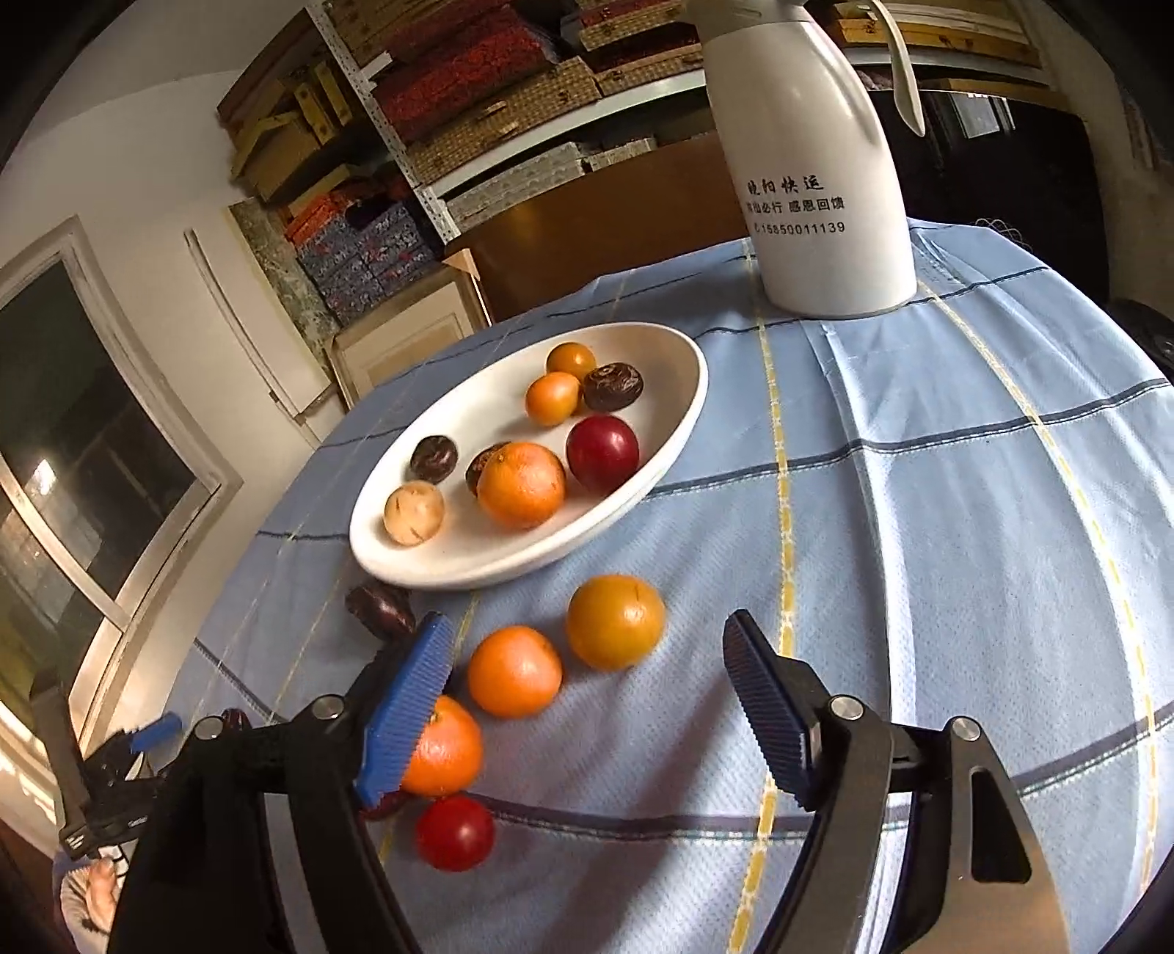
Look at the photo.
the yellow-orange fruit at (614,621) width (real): 3.8 centimetres
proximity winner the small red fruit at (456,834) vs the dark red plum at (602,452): The small red fruit
